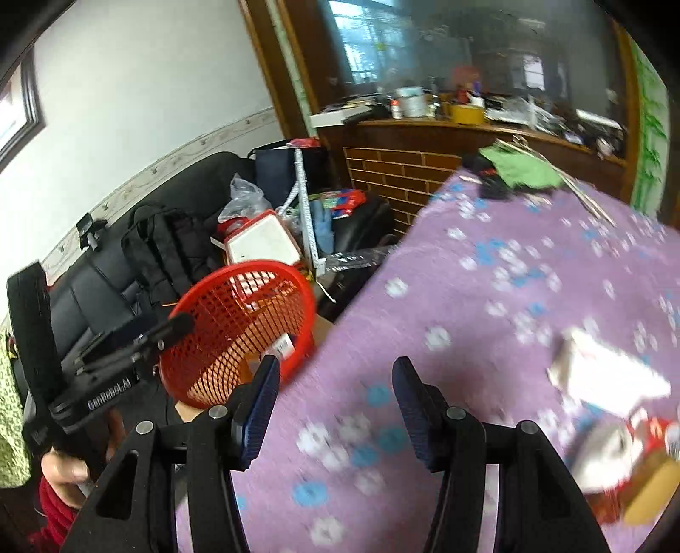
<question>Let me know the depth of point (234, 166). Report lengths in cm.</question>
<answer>Somewhere near 103.6 cm.</answer>
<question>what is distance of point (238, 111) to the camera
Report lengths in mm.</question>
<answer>Approximately 1123 mm.</answer>
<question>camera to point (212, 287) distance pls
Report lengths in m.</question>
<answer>That's 0.341 m.</answer>
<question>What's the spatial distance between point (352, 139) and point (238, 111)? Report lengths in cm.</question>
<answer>I'd say 75.3 cm.</answer>
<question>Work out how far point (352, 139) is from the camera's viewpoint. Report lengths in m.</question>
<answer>Close to 0.931 m.</answer>
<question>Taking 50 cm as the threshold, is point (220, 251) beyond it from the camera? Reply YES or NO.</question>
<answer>YES.</answer>
